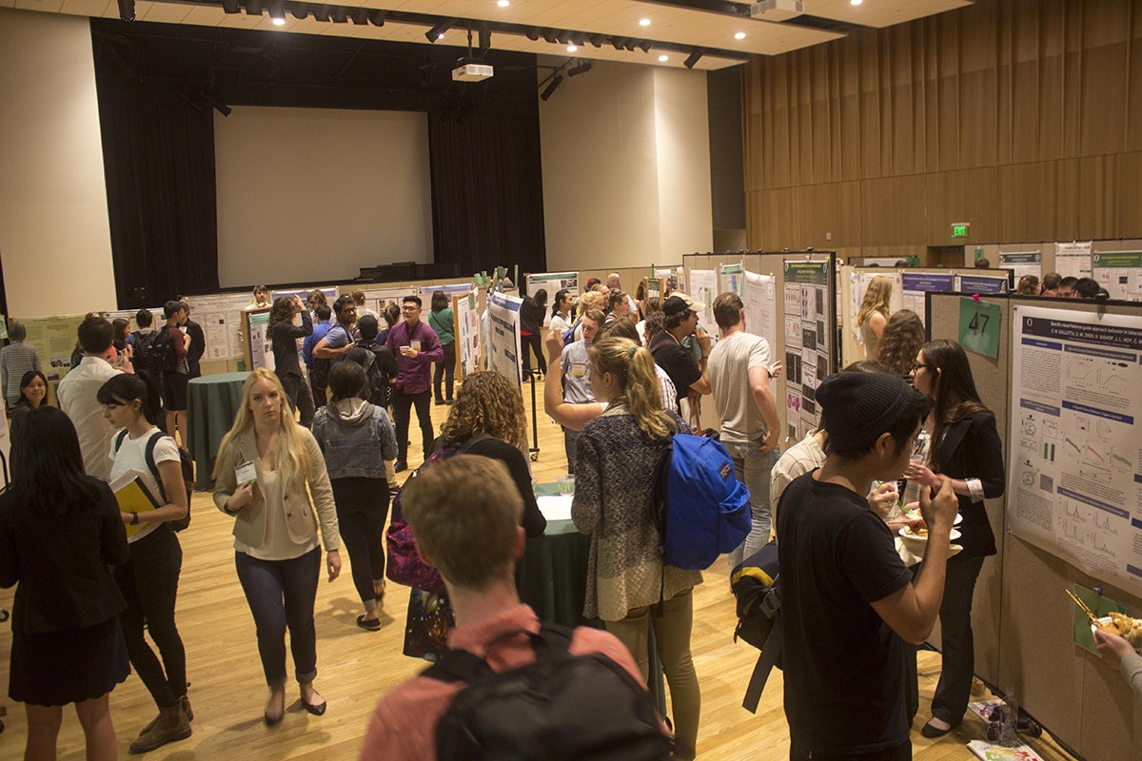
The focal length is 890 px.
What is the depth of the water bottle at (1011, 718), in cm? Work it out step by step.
Endpoints: (1010, 687), (1010, 747)
Physical size ≈ 23.3 cm
Size in pixels = 747 − 687 = 60 px
Distance from the camera = focal length × physical size ÷ size in pixels = 890 × 23.3 ÷ 60 = 345.6 cm
